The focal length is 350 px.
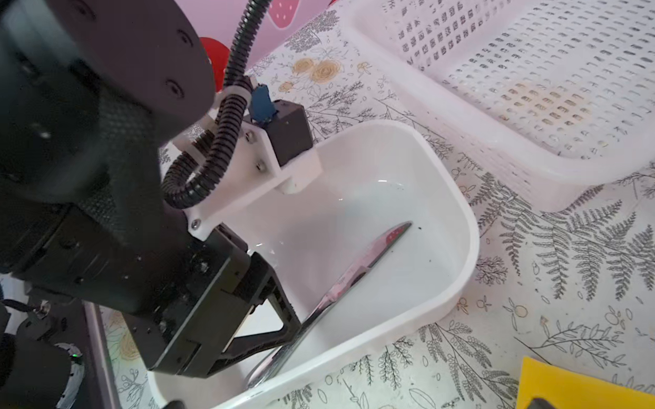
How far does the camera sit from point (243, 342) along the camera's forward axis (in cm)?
21.8

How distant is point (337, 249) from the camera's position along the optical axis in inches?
12.59

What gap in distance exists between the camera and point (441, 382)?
238mm

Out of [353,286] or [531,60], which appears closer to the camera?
[353,286]

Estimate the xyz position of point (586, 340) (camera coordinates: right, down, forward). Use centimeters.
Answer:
(17.3, 8.5, 21.9)

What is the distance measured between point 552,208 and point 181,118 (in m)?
0.262

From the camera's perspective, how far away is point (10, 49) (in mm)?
95

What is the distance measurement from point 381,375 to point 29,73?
24.5 centimetres

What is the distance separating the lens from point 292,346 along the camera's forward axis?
0.938 ft

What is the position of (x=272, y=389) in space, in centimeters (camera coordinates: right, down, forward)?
(-3.3, 10.7, 21.6)

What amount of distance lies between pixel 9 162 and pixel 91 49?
1.75 inches

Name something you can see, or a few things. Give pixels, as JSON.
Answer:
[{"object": "white mesh basket", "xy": [568, 50]}, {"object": "tray", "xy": [463, 240]}]

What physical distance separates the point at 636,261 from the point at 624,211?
39 mm

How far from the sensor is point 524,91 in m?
0.336

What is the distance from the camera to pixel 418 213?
0.311 m

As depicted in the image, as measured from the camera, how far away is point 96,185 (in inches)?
4.86

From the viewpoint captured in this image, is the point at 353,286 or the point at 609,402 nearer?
the point at 609,402

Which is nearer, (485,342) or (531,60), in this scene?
(485,342)
